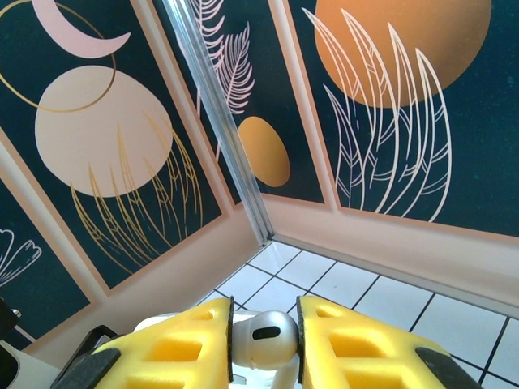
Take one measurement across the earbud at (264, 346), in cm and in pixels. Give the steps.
Actual size ≈ 1.5 cm
Edge pixels: (264, 312), (264, 369)
Size in pixels = 369 - 312 = 57 px
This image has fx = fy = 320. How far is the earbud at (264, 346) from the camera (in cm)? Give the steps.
Depth = focal length × actual size / size in pixels = 320 × 1.5 / 57 = 8.4 cm
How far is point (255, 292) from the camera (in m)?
0.678
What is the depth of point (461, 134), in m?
0.415
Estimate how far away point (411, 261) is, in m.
0.583
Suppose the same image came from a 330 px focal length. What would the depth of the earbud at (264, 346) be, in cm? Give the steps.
Depth = focal length × actual size / size in pixels = 330 × 1.5 / 57 = 8.7 cm
